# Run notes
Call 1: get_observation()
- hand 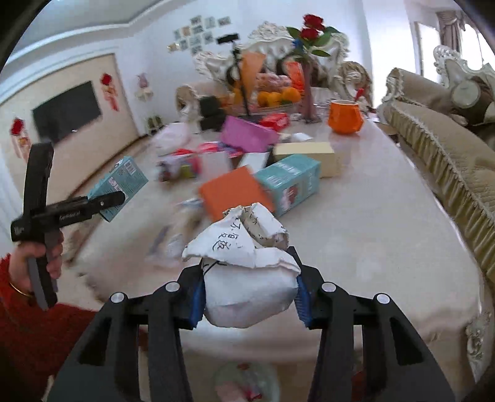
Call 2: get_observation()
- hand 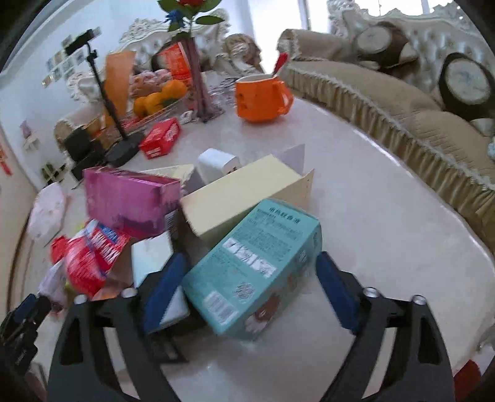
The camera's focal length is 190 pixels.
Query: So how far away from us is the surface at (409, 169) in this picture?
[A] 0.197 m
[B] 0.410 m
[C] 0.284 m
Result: A
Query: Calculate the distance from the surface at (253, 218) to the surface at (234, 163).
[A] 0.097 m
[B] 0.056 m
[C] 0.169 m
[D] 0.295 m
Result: A
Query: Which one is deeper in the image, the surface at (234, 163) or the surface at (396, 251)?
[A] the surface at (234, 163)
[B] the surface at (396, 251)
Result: A
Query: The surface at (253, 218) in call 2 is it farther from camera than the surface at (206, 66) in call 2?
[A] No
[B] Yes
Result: A
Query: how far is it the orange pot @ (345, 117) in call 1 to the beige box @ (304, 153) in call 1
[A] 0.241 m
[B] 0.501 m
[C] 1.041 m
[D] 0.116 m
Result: A
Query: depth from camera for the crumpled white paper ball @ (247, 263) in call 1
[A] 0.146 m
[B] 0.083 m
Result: B
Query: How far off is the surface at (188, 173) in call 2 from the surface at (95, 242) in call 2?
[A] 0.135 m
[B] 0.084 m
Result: A
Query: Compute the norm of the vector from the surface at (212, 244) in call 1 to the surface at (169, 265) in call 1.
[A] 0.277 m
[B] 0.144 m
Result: B
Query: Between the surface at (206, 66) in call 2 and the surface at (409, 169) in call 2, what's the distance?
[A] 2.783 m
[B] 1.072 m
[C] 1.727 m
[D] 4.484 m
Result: C
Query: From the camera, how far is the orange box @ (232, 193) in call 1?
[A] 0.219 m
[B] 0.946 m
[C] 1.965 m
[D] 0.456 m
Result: A
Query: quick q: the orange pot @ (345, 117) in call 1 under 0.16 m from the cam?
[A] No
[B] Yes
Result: A
